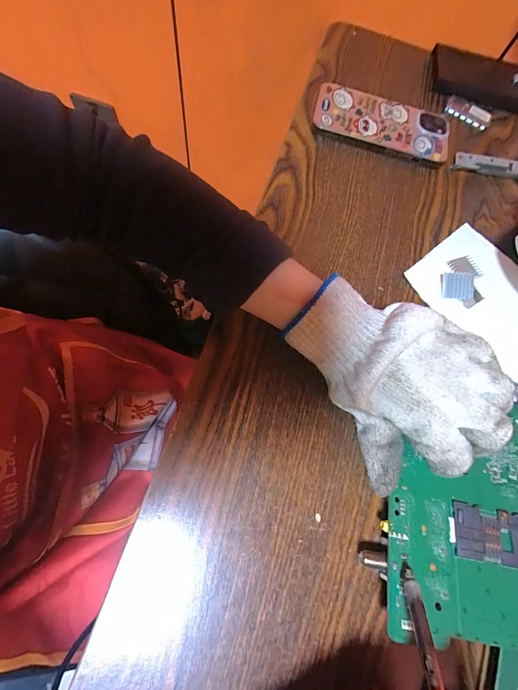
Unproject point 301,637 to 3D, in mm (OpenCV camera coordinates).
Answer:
(25, 174, 183)

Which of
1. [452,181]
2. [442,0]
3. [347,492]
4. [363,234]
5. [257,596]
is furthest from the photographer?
[442,0]

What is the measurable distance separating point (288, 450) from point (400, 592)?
0.329 feet

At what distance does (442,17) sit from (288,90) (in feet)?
0.661

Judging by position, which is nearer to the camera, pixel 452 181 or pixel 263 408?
pixel 263 408

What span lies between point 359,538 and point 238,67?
54.3 centimetres

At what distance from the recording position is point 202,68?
1.375 feet

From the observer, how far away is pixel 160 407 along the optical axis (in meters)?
0.382

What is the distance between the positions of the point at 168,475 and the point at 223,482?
3.7 centimetres

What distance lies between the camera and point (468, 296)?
259 mm

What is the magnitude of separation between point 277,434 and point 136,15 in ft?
0.884

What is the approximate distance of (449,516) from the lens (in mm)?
197

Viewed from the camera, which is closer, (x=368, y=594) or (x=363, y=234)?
(x=368, y=594)

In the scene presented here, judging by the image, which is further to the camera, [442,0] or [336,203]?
[442,0]

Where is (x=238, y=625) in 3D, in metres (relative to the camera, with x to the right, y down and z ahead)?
(-0.012, 0.166, 0.182)

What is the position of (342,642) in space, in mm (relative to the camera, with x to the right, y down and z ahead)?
(50, 178, 185)

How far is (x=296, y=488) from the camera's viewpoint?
20.9 centimetres

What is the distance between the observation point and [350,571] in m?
0.197

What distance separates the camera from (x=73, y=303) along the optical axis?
0.488 metres

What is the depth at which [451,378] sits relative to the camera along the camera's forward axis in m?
0.186

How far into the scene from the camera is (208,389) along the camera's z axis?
0.222m

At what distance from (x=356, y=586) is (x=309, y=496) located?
59mm

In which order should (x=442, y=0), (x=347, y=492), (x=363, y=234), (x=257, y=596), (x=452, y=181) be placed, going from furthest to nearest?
(x=442, y=0) > (x=452, y=181) > (x=363, y=234) > (x=347, y=492) > (x=257, y=596)
